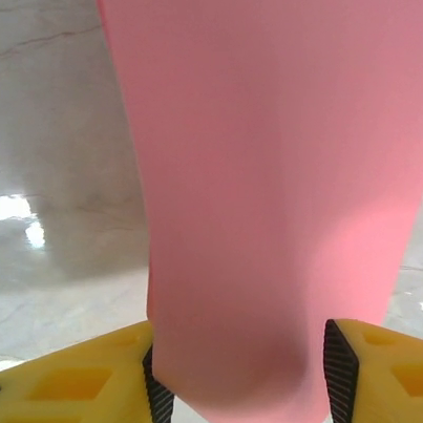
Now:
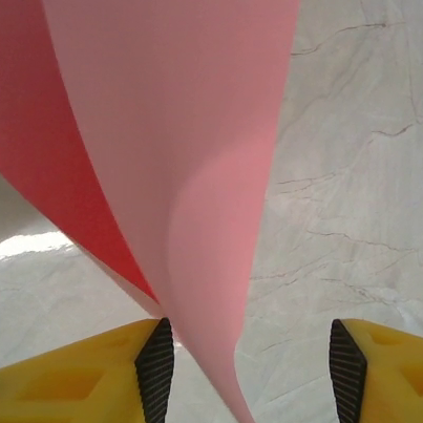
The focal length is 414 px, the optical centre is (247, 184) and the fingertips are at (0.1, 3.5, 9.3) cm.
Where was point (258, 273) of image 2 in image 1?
[405, 262]
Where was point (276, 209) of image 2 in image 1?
out of view
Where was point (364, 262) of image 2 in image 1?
out of view
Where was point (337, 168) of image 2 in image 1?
out of view
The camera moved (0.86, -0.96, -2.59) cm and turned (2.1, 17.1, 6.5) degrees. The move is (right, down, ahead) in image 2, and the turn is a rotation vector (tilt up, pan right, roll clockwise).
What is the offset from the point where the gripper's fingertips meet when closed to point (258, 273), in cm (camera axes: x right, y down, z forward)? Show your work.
In image 1: (405, 262)
Lens distortion: small
Corrected for the turn = (405, 262) rotated by (-2.1, -17.1, -6.5) degrees = (283, 262)
Disparity in x = 283 - 258 = 25 px
Pixels from centre = 283 - 247 = 36 px
Depth = (focal length × move right - pixels from centre × move ahead) / disparity = (414 × 0.86 - 36 × (-2.59)) / 25 = (356.04 - (-93.24)) / 25 = 449.28 / 25 = 18.0 cm
Right of the camera = (x - centre x) × depth / focal length = (258 - 247) × 18.0 / 414 = 0.5 cm
Down from the camera = (y - centre y) × depth / focal length = (273 - 184) × 18.0 / 414 = 3.9 cm
From the fingertips = (right, down, depth) - fingertips = (0.5, 3.9, 18.0) - (0.1, 3.5, 9.3) = (0.4, 0.4, 8.7) cm
Between the fingers? no
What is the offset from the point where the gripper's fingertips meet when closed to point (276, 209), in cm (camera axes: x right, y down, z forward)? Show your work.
In image 1: out of view, so can't triangulate
Depth by eye ≈ 16.4 cm
Right of the camera = (x - centre x) × depth / focal length = (276 - 247) × 16.4 / 414 = 1.1 cm
Down from the camera = (y - centre y) × depth / focal length = (209 - 184) × 16.4 / 414 = 1.0 cm
From the fingertips = (right, down, depth) - fingertips = (1.1, 1.0, 16.4) - (0.1, 3.5, 9.3) = (1.0, -2.5, 7.1) cm
Between the fingers? no
